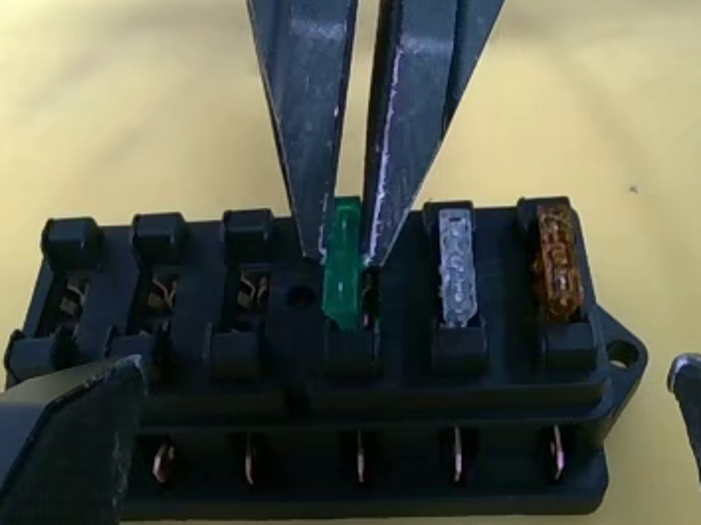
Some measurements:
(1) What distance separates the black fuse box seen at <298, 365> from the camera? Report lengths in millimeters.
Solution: 110 mm
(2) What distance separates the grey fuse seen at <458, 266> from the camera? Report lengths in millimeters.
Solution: 111 mm
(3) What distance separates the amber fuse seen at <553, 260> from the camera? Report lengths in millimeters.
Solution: 112 mm
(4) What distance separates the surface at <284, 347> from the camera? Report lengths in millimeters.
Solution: 112 mm
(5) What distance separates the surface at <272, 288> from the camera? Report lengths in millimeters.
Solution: 120 mm
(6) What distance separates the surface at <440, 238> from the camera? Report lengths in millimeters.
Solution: 113 mm
